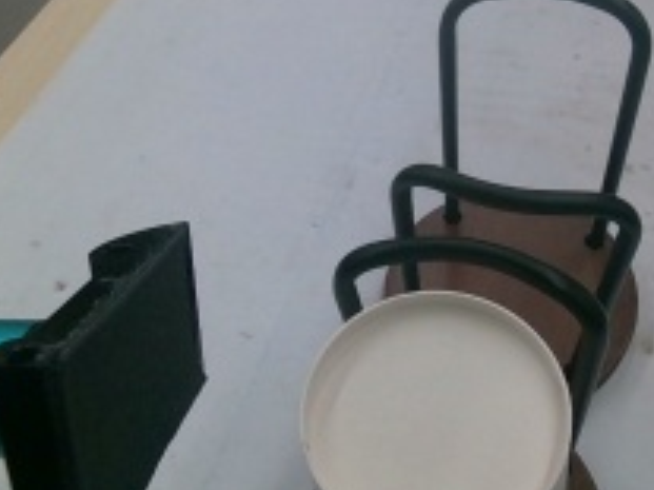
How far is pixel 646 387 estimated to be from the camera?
26.4cm

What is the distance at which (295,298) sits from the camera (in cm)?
31.6

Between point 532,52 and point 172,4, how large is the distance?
0.23m

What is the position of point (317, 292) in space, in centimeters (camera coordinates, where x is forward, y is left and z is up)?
(31.6, 0.4, -2.2)

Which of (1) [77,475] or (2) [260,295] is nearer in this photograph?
(1) [77,475]

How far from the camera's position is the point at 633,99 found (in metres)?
0.23

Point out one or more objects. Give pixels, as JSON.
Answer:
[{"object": "wire rack", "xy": [450, 109]}]

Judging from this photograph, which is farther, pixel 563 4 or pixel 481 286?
pixel 563 4

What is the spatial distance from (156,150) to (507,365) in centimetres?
29.1

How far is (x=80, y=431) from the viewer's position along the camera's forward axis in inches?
2.85

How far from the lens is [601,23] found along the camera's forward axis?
1.270 feet

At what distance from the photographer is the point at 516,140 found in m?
0.35

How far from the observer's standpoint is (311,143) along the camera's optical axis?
1.211 ft

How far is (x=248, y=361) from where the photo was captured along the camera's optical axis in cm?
30.2

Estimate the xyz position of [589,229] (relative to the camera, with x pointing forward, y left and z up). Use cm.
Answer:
(29.7, -11.7, 0.7)

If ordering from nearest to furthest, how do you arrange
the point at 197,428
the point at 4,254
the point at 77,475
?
the point at 77,475 → the point at 197,428 → the point at 4,254

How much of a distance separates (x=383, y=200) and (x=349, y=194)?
0.060ft

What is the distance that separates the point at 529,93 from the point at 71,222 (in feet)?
0.82
